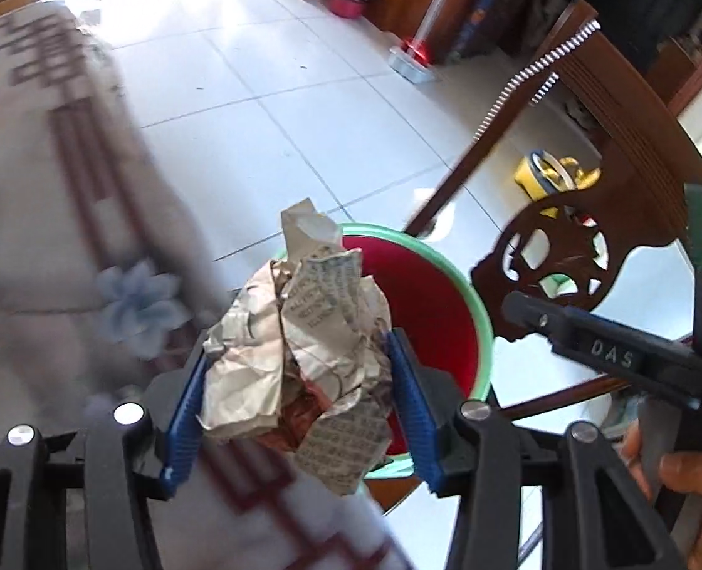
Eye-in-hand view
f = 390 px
Please report the distance between the lens and the spot at pixel [489, 473].
(A) 6.2 centimeters
(B) 3.9 centimeters
Answer: A
Is the gap between the camera and the spot at pixel [367, 242] smaller than 20 centimeters?
(A) Yes
(B) No
Answer: B
the depth at the spot at pixel [122, 366]?
(A) 11.9 centimeters
(B) 32.0 centimeters
(C) 19.5 centimeters
(D) 7.3 centimeters
Answer: C
Quick one: depth of the spot at pixel [309, 285]?
(A) 2.3 centimeters
(B) 4.8 centimeters
(C) 10.0 centimeters
(D) 1.1 centimeters
Answer: C
